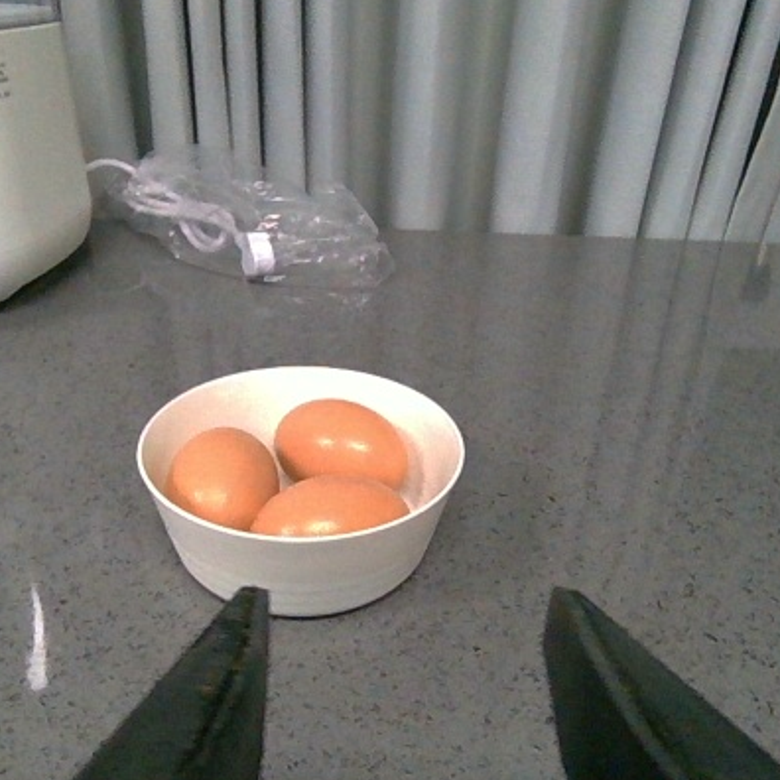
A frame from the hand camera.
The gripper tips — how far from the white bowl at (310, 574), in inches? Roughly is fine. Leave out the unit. 6
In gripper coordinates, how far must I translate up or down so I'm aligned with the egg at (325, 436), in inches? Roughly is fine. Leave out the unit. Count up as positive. -3
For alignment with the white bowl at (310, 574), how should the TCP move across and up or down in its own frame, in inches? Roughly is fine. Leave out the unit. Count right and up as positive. -1, -4
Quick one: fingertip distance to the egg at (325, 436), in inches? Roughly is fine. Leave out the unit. 8
